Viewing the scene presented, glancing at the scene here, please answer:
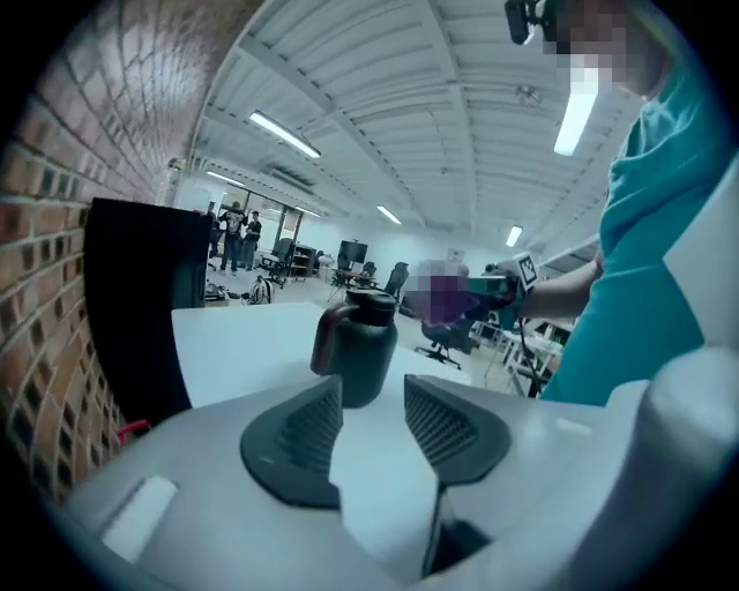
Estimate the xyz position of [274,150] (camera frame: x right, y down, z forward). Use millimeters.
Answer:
(-1891, -2733, 2522)

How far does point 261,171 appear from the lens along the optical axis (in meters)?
3.297

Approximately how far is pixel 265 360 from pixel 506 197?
152.42 inches

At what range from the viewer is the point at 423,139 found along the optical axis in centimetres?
187.7

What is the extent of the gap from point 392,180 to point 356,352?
3.550m

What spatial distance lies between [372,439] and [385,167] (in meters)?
3.516

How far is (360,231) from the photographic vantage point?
5037 mm

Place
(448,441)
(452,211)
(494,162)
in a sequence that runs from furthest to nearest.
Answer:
(452,211) → (494,162) → (448,441)

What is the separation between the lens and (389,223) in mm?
4880

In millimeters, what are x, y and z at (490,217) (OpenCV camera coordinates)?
(2692, -1732, 3384)

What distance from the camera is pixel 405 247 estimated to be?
4.831 meters

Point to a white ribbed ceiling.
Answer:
[381,91]

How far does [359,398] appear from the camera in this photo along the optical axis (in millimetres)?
312

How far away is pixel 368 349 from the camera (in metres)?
0.298

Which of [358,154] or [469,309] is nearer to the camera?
[469,309]

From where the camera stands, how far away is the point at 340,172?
3.365 metres

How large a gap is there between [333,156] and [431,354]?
149.61 inches

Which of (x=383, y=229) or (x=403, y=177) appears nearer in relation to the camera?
(x=403, y=177)
